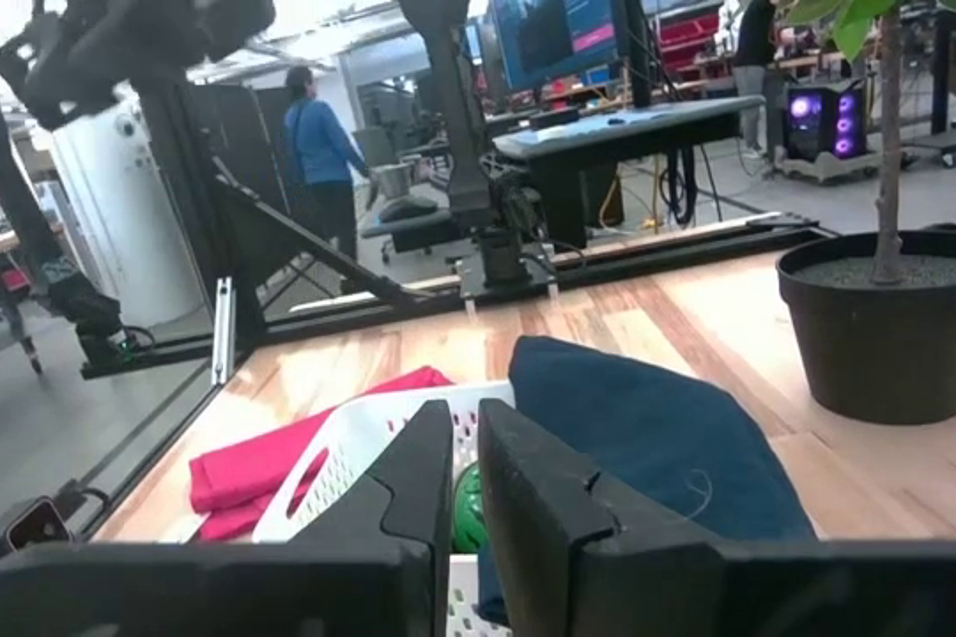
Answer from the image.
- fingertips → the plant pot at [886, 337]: 14.2in.
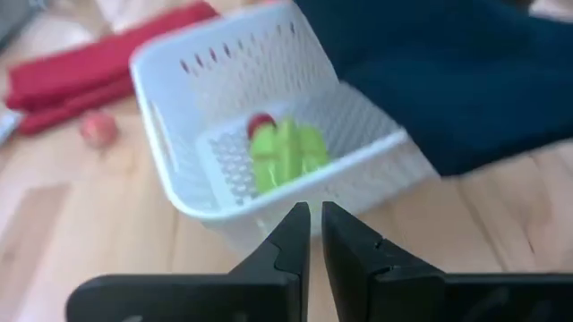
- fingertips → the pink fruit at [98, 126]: 9.2in.
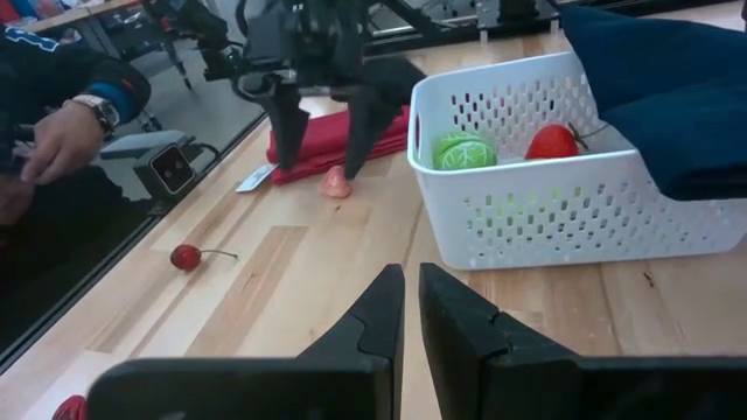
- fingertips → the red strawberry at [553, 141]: 9.5in.
